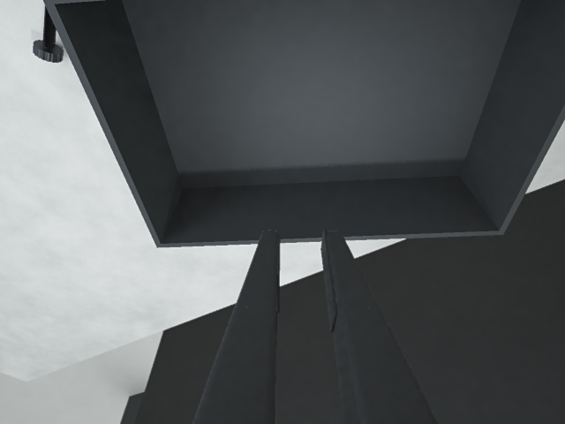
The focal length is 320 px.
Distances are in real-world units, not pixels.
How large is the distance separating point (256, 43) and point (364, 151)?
0.137 metres

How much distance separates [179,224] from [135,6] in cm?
17.4

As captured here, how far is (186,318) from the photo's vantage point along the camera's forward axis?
51.3cm

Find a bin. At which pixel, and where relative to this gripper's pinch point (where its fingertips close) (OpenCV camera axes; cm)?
(321, 112), offset (2.7, -10.0, 14.3)

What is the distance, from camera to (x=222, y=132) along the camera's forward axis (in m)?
0.299

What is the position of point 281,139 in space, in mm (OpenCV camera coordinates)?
(-1, -68, 303)

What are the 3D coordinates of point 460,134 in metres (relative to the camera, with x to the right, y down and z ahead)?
(0.165, -0.072, 0.299)

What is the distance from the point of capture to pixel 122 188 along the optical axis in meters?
0.347

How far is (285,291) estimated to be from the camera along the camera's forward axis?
86.6cm

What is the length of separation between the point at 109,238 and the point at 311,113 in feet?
0.942

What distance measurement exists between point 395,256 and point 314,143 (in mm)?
526

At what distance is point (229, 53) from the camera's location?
0.255 metres

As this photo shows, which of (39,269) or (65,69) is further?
(39,269)

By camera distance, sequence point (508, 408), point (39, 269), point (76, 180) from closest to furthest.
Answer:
point (76, 180) → point (39, 269) → point (508, 408)

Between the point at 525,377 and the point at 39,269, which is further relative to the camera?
the point at 525,377

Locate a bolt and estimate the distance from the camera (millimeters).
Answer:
(48, 42), 243 millimeters

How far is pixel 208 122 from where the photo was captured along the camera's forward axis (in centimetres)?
29.3

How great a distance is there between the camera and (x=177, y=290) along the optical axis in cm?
46.4

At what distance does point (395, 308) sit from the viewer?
2.176 ft
